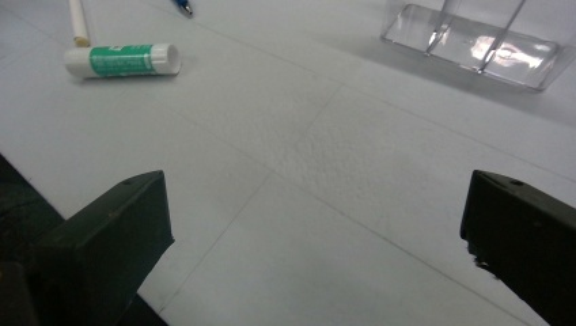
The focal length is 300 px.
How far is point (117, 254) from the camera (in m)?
0.064
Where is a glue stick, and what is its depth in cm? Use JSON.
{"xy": [122, 60], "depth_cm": 24.7}
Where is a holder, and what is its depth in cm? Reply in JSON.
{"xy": [476, 41], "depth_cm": 24.1}
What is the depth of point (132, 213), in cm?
7.0
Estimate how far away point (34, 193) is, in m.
0.216
